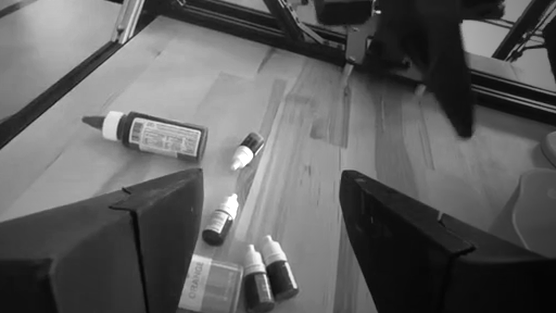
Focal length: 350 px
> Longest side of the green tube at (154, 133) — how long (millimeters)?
123 mm
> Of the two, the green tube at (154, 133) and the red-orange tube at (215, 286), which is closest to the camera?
the red-orange tube
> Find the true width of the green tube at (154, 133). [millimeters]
34 mm
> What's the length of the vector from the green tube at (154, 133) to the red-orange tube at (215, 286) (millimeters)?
149 mm
